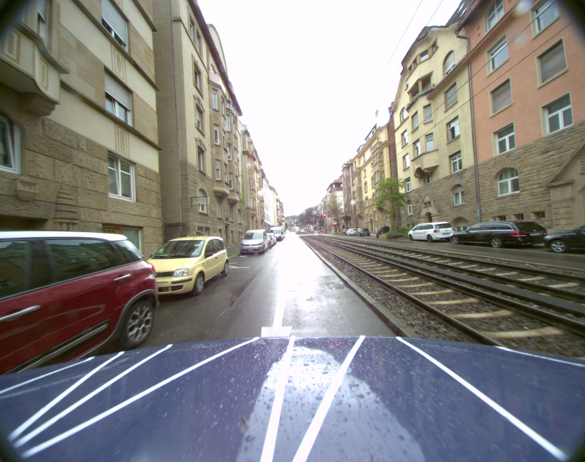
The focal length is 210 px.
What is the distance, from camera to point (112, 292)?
2.60m

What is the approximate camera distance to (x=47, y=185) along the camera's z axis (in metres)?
5.80

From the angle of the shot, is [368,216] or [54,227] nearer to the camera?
[54,227]

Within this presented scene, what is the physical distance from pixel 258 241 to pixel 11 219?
1092 centimetres

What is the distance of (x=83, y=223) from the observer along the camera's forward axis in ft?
22.1

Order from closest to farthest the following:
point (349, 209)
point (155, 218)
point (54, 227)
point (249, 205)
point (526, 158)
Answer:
point (54, 227)
point (155, 218)
point (526, 158)
point (249, 205)
point (349, 209)

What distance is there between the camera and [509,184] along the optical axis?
1549cm

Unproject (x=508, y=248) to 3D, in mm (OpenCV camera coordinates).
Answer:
(12585, 896, 12020)

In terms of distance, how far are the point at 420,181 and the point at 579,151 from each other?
48.0ft

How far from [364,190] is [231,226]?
33387 millimetres

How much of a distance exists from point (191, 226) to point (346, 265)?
10.4 meters

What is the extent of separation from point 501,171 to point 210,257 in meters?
21.5

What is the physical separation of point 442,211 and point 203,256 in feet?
81.7

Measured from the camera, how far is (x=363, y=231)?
116 ft

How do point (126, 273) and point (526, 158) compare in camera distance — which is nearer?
point (126, 273)

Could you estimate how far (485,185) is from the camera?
17.1m

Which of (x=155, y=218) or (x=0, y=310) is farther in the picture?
(x=155, y=218)

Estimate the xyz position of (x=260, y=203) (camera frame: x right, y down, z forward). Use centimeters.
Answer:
(-711, -630, 4399)

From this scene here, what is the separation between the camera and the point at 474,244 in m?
13.2

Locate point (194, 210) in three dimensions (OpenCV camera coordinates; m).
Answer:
(-6.96, -1.58, 14.39)

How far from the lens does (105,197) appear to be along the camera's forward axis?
7661 millimetres

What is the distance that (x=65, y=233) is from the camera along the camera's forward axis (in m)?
6.05

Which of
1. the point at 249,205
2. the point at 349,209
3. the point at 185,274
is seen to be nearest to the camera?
the point at 185,274
